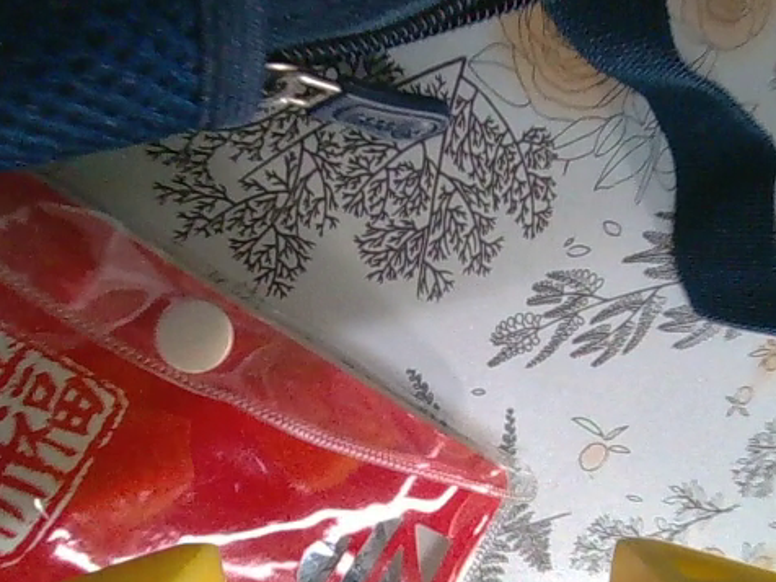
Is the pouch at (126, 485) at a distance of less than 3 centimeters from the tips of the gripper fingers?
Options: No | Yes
No
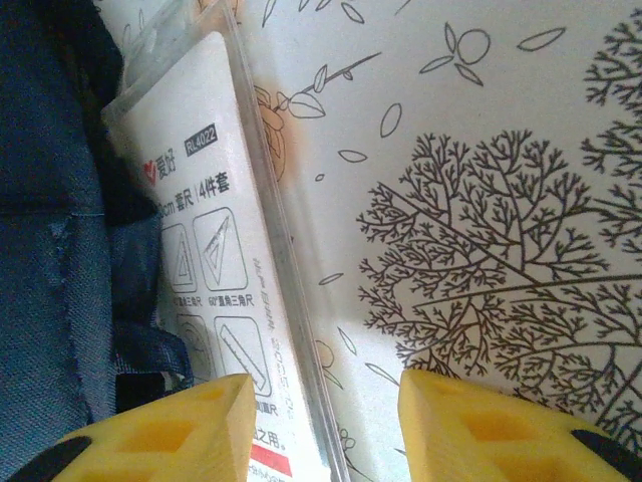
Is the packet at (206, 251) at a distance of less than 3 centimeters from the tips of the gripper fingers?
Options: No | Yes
No
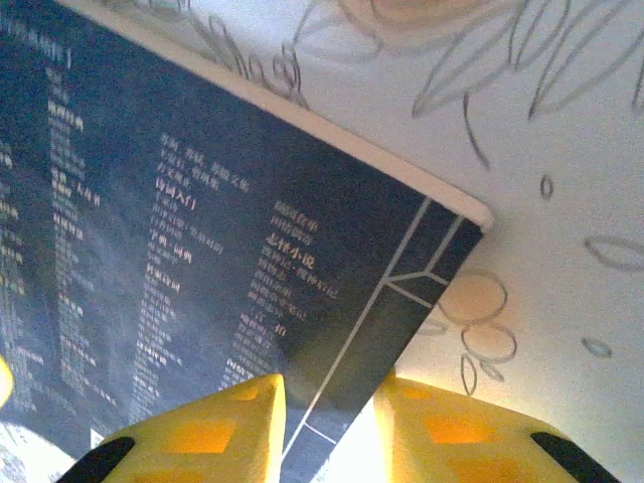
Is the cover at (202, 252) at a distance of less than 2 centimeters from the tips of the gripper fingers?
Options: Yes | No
No
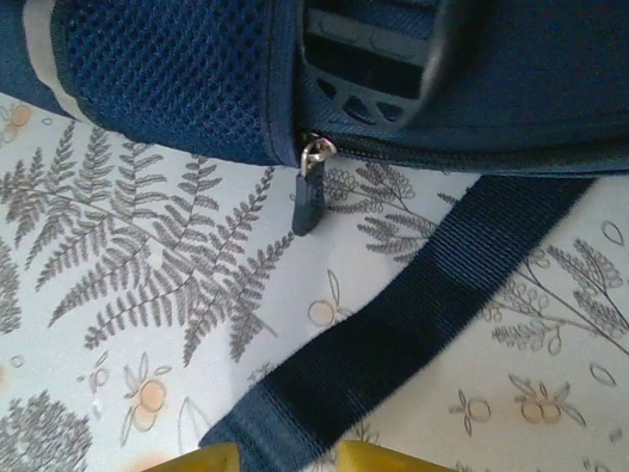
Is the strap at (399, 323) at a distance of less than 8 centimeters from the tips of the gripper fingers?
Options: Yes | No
Yes
